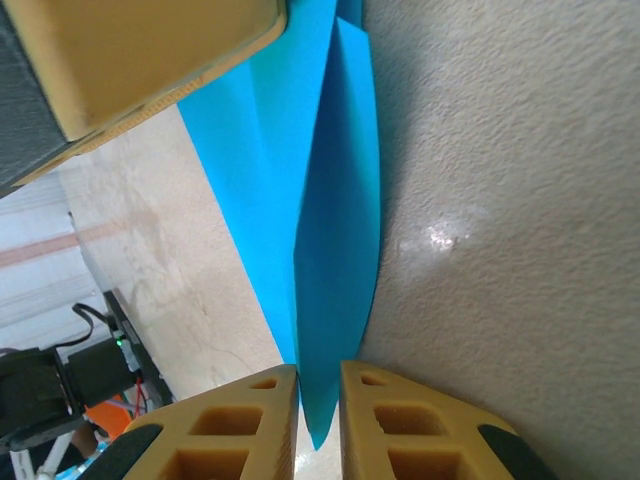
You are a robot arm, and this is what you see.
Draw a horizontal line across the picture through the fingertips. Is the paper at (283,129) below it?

no

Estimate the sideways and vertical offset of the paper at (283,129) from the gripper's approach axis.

left by 0.008 metres and up by 0.056 metres

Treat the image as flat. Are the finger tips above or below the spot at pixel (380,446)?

above

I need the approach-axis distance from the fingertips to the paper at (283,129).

0.014 metres

